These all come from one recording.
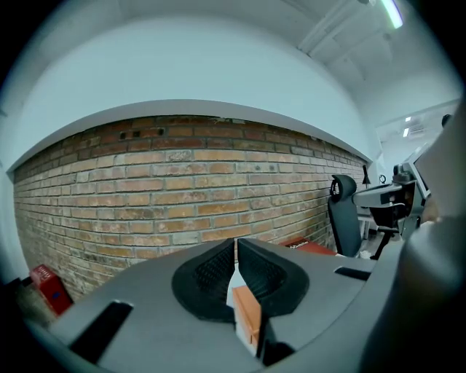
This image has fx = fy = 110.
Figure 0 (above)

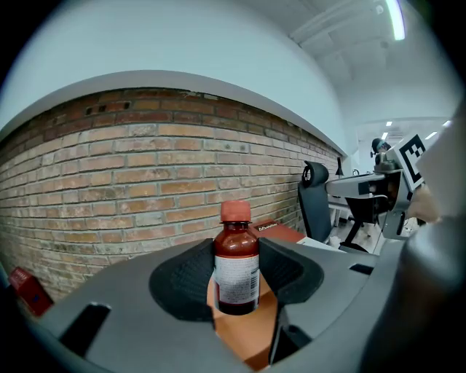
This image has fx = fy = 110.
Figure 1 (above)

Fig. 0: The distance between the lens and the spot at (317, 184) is 65.7 centimeters.
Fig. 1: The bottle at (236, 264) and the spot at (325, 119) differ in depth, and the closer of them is the bottle at (236, 264).
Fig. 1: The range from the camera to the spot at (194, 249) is 7.2 centimeters.
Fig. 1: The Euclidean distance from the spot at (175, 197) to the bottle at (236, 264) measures 39.2 centimeters.
